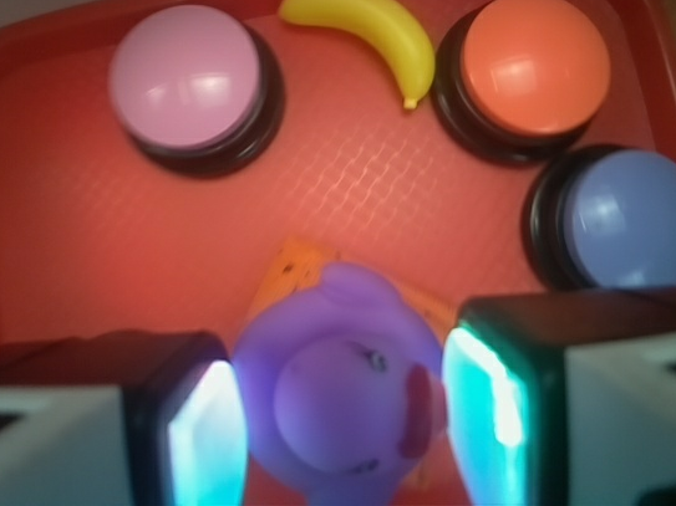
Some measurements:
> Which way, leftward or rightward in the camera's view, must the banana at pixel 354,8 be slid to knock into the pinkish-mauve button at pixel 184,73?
Leftward
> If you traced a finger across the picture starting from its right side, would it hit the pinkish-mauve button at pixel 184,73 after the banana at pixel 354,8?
Yes
